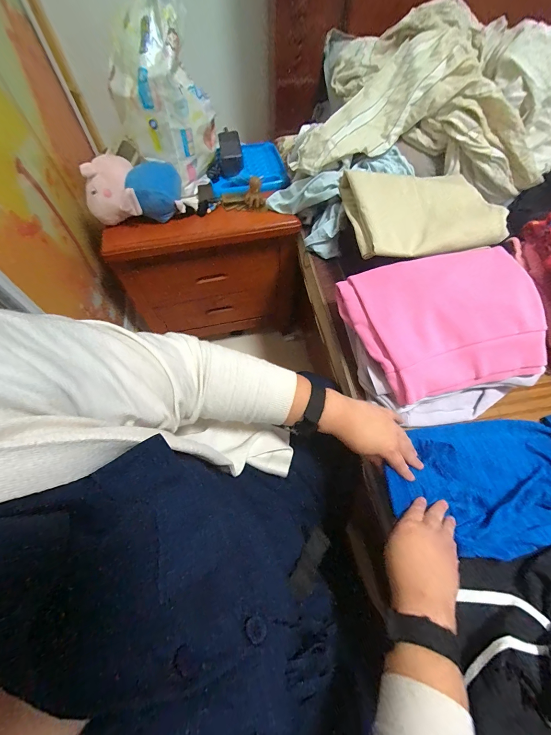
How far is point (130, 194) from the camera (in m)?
0.637
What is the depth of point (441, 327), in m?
0.454
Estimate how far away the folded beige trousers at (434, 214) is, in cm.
59.7
